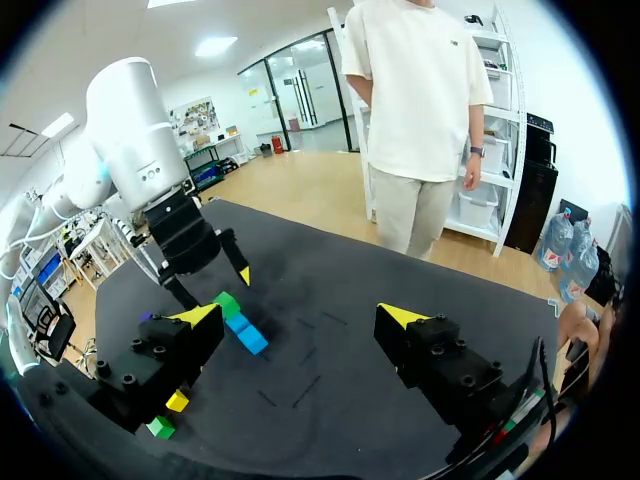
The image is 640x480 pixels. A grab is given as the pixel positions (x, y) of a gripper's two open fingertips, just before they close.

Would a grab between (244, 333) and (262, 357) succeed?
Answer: Yes

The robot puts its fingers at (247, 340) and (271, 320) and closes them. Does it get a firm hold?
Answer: No

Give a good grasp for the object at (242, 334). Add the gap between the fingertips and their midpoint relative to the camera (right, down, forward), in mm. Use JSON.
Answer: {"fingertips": [[243, 352], [268, 333]], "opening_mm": 52, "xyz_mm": [-79, 171, 292]}

